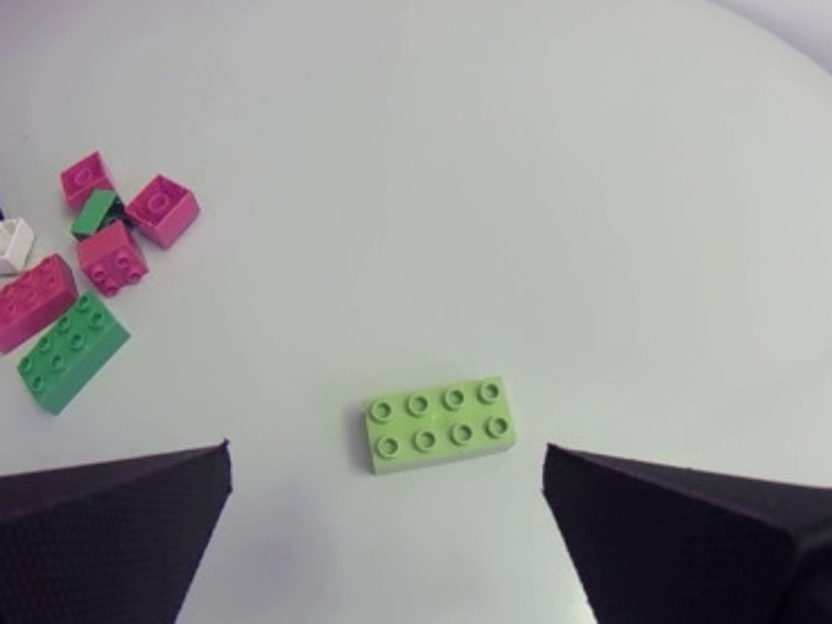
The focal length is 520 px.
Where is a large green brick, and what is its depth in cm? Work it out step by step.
Pixel: (437, 423)
Opposite edges: (366, 437), (509, 412)
Size in the image = sqrt((509 - 366)**2 + (437 - 412)**2) = 145 px
Actual size ~ 6.2 cm
Distance from the camera = focal length * actual size / size in the image = 520 * 6.2 / 145 = 22.2 cm
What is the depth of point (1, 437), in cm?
22.6
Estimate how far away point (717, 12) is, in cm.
44.1
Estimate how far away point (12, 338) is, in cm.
24.0
